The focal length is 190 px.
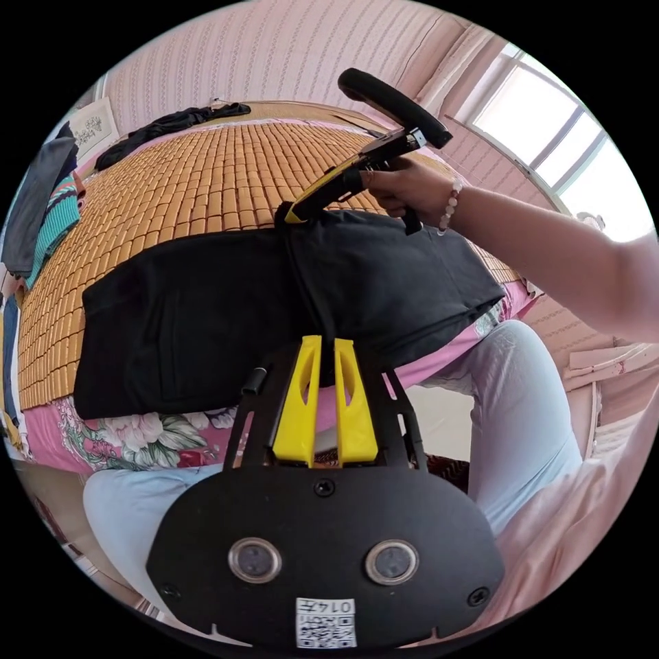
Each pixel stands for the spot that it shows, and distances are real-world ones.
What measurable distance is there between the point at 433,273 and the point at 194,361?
35.5 cm

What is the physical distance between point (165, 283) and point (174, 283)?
0.037 ft

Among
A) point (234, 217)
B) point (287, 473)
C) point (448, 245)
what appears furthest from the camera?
point (448, 245)

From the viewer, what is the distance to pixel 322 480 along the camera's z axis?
4.8 cm

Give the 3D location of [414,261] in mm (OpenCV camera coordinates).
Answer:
(132, -120, 280)

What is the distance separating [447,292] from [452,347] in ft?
0.304

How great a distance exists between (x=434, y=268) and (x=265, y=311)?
0.282 m

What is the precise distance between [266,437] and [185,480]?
20.4cm

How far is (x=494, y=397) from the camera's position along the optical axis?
253 millimetres

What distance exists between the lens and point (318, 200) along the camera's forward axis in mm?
194

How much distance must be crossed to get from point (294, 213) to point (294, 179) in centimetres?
20.2

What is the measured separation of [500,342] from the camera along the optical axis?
31.1 cm

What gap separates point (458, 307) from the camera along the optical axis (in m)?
0.280

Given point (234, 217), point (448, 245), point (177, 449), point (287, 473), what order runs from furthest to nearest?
point (448, 245)
point (234, 217)
point (177, 449)
point (287, 473)

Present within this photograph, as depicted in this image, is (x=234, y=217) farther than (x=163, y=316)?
Yes

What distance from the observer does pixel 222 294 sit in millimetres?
189

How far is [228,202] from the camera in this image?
247 mm

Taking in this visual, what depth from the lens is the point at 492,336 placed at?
13.25 inches

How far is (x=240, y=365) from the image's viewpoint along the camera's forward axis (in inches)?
6.90

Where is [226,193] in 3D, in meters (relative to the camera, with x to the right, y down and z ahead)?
(-0.187, -0.253, 0.255)

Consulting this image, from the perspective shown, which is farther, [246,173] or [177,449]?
[246,173]

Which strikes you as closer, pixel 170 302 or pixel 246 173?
pixel 170 302

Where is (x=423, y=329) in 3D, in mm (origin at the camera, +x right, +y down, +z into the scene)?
(122, -10, 244)
